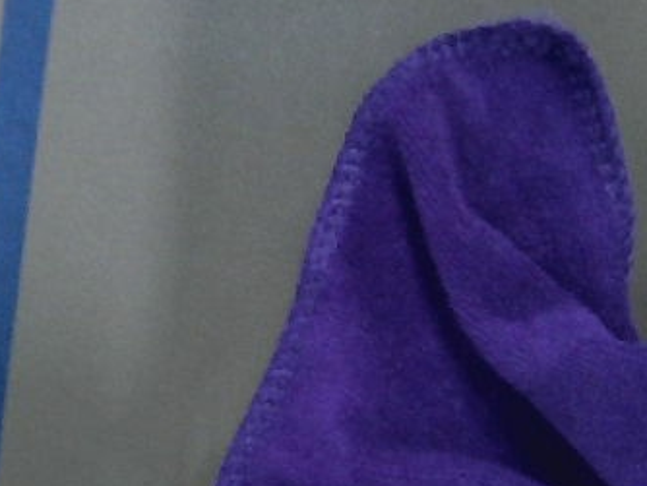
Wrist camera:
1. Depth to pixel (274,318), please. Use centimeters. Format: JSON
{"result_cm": 18.8}
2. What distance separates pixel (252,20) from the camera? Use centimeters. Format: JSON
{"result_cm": 18.9}
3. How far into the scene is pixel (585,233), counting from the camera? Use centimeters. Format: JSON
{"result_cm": 18.7}
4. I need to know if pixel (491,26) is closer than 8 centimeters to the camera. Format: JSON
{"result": false}
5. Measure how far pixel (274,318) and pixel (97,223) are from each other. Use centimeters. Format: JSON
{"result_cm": 4.2}
